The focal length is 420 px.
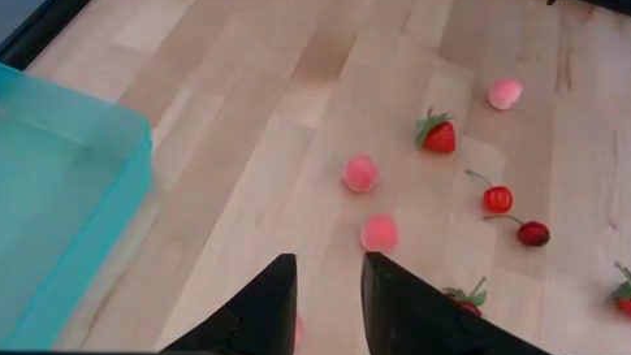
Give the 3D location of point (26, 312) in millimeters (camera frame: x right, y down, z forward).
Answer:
(-175, 82, 238)

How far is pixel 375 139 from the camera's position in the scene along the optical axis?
1.393 feet

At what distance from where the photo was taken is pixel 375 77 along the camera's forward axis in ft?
1.543

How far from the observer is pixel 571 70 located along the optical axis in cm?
53.0

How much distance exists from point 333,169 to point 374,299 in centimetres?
30.8

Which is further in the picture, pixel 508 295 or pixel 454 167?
pixel 454 167

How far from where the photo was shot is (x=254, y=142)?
0.399 m

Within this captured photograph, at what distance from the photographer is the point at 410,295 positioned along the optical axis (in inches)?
3.15

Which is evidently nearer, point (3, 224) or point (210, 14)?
point (3, 224)

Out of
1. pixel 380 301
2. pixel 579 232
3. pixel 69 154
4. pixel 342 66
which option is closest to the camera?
pixel 380 301

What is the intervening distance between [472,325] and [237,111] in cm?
37.3

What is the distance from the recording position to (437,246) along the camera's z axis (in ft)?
1.224

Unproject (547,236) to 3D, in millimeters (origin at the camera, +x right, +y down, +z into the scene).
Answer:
(201, 51, 375)

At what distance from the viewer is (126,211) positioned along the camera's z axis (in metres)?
0.325

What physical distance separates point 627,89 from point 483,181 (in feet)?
0.857

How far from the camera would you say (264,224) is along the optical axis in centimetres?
35.7

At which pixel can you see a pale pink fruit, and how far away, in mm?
[377,232], 349 mm

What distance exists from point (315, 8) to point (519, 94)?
255 millimetres
